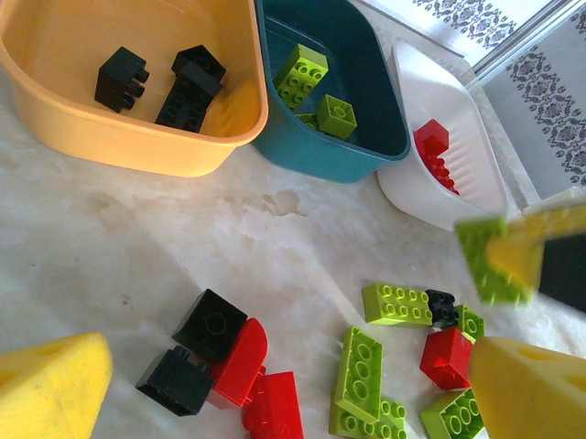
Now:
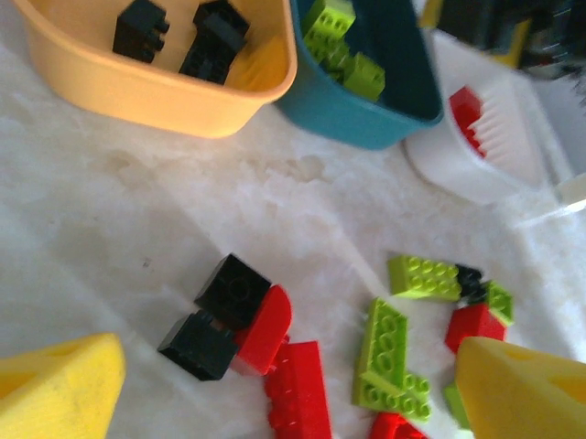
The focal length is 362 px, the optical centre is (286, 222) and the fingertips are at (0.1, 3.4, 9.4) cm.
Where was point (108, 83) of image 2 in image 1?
[88, 132]
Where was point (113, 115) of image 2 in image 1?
[94, 160]
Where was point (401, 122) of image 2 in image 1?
[371, 156]
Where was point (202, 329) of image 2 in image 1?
[179, 365]
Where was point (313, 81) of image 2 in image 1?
[285, 124]
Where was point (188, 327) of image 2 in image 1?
[165, 363]
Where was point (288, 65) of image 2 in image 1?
[261, 108]
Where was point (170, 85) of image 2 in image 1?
[147, 133]
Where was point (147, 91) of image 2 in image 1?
[126, 138]
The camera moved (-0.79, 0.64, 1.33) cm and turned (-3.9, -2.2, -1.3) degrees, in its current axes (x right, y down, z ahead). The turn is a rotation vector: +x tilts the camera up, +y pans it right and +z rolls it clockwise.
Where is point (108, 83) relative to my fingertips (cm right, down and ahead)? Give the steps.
In image 1: (88, 132)
Lens distortion: small
Without the rotation = (88, 132) rotated by (3.9, 2.2, 1.3) degrees = (104, 103)
Parallax in y = 103 - 83 = 20 px
Pixels from centre = 103 - 222 = -119 px
Depth = (focal length · move down - pixels from centre · move ahead) / parallax = (362 · 0.64 - (-119) · 1.33) / 20 = (231.68 - (-158.27)) / 20 = 389.95 / 20 = 19.5 cm
Right of the camera ≈ -9.7 cm
Down from the camera ≈ -7.6 cm
From the fingertips = (right, down, depth) - fingertips = (-9.7, -7.6, 19.5) - (0.1, 3.4, 9.4) = (-9.8, -11.0, 10.1) cm
Would the fingertips close on that exact spot? no
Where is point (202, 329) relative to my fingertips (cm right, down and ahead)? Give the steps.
In image 1: (179, 365)
Lens distortion: small
Without the rotation = (179, 365) rotated by (3.9, 2.2, 1.3) degrees = (193, 334)
Parallax in x = 193 - 202 = -9 px, too small to triangulate
Estimated depth ≈ 18.2 cm
Right of the camera = (x - centre x) · depth / focal length = (202 - 286) · 18.2 / 362 = -4.2 cm
Down from the camera = (y - centre y) · depth / focal length = (329 - 222) · 18.2 / 362 = 5.4 cm
From the fingertips = (right, down, depth) - fingertips = (-4.2, 5.4, 18.2) - (0.1, 3.4, 9.4) = (-4.3, 2.0, 8.8) cm
Would the fingertips close on that exact spot? no
